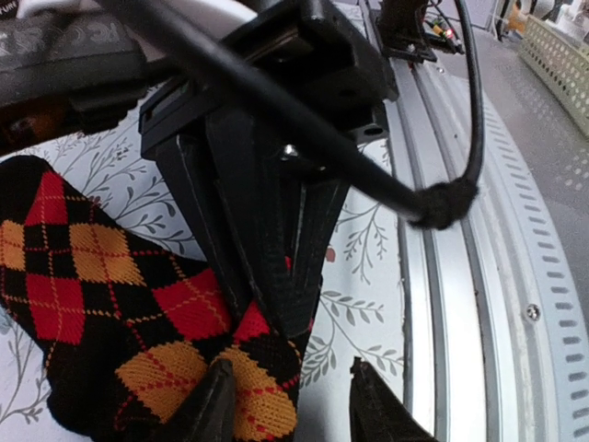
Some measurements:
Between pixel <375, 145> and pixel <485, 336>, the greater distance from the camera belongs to pixel <375, 145>.
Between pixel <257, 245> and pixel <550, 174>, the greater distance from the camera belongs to pixel <550, 174>.
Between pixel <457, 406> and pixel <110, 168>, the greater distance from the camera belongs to pixel <110, 168>.
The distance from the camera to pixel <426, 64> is 31.5 cm.
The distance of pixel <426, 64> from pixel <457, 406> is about 34.3 cm.
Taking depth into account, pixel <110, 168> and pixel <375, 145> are 18.6 cm apart.
